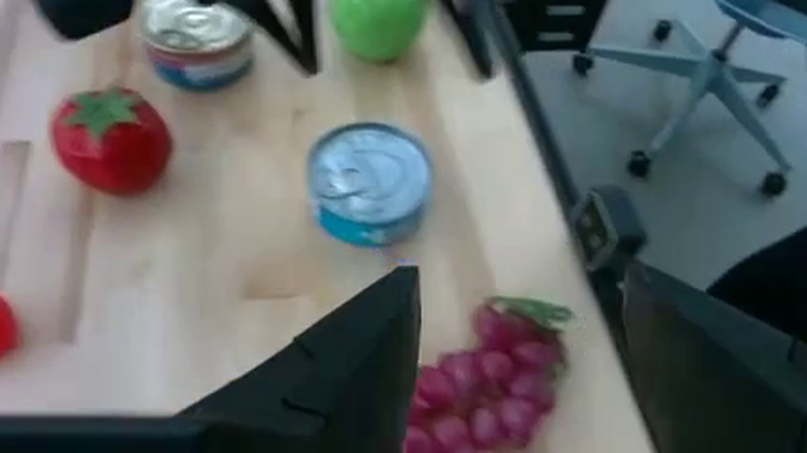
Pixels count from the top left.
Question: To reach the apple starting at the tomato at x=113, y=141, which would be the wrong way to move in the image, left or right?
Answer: left

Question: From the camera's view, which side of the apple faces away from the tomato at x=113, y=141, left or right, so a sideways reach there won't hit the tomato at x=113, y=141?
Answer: right

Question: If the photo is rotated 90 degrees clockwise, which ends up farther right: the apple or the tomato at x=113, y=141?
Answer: the apple

